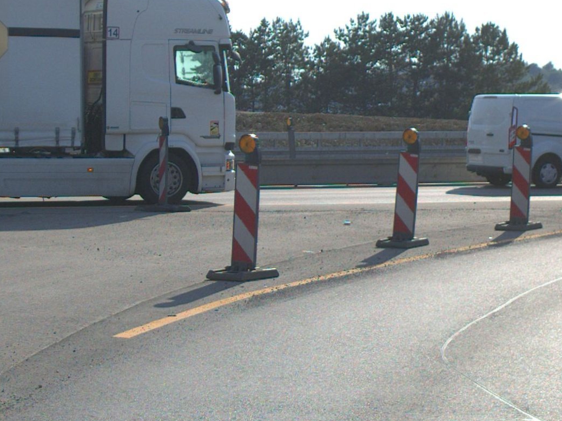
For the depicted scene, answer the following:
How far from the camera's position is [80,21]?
30348 millimetres

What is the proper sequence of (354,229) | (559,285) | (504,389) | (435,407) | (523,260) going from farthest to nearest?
(354,229), (523,260), (559,285), (504,389), (435,407)

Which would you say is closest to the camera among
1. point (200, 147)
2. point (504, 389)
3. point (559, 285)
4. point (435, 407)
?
point (435, 407)

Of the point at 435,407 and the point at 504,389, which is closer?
the point at 435,407

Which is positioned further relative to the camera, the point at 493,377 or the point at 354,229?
the point at 354,229

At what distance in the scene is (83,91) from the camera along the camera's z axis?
99.9 feet

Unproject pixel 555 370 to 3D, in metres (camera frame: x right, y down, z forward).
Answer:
(1.94, 1.13, 13.25)

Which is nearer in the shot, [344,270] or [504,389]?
[504,389]

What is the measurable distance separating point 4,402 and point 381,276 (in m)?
9.40

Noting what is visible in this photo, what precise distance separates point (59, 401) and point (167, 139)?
20.4 metres

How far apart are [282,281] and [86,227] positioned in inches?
269

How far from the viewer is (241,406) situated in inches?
437

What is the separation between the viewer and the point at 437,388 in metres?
12.2

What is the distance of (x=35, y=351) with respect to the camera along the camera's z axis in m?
13.3

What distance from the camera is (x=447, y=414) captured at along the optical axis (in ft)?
36.8

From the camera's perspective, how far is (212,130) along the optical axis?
31.5 m

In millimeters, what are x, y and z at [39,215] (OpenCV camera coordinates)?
(-3598, 74, 27540)

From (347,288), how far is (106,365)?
19.7ft

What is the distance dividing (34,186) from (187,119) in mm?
2952

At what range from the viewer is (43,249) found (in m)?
21.9

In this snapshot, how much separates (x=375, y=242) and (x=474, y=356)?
10452 mm

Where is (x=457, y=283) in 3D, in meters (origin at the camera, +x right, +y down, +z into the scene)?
(1.82, 0.75, 19.32)

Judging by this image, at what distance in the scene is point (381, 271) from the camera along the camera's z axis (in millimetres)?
20452
